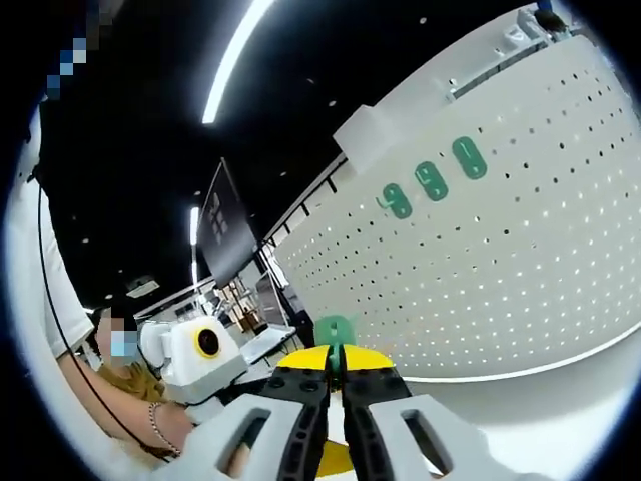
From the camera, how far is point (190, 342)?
12.5cm

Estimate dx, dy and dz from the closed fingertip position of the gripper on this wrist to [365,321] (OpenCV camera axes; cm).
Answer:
(4.8, 8.0, 23.8)

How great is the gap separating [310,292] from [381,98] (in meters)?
3.09

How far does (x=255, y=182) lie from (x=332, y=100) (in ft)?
5.96

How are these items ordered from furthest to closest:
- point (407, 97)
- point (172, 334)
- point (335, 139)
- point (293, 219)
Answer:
point (293, 219), point (335, 139), point (407, 97), point (172, 334)

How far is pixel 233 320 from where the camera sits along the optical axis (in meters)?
4.35

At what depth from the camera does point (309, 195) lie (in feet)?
14.27

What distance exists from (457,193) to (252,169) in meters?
3.28

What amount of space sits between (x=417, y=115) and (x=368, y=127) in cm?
69.9

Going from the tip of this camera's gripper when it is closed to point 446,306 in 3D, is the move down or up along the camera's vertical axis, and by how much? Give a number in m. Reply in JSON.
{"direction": "down", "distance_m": 0.024}

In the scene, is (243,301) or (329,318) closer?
(329,318)

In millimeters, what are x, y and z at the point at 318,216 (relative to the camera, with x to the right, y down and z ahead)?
(-22, -49, 347)

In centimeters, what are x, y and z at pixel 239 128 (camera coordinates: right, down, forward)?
(-111.5, -142.2, 210.2)

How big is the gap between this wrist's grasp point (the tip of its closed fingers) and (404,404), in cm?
7.8

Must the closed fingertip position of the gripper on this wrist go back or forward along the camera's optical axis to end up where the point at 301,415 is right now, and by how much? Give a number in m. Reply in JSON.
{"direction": "back", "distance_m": 0.080}

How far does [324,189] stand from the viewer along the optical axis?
406.6 centimetres

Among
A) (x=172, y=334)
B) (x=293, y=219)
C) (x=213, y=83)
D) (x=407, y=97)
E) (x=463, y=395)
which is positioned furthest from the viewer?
(x=293, y=219)

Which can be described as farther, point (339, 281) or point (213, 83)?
point (213, 83)

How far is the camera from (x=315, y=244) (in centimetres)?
37.7

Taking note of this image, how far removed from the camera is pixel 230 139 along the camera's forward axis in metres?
2.19

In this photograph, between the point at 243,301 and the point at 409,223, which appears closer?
the point at 409,223

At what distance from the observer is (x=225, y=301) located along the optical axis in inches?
174.88

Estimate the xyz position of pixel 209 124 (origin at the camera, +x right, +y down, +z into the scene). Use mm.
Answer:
(-1129, -1123, 1479)

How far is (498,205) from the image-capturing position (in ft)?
0.54

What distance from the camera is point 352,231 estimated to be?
12.21 inches

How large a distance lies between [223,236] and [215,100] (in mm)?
1358

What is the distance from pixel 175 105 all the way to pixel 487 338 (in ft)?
7.87
